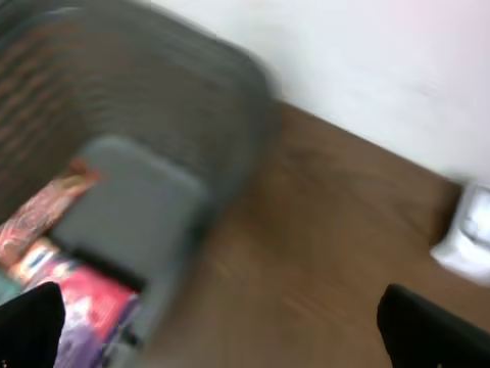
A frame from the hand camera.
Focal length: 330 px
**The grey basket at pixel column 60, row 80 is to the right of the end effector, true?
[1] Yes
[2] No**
2

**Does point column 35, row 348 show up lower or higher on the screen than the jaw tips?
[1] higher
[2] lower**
2

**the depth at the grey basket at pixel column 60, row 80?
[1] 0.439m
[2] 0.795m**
1

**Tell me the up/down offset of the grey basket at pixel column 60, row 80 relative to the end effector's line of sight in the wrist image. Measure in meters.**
0.004m up.

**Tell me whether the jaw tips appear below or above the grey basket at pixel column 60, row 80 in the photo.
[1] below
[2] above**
1

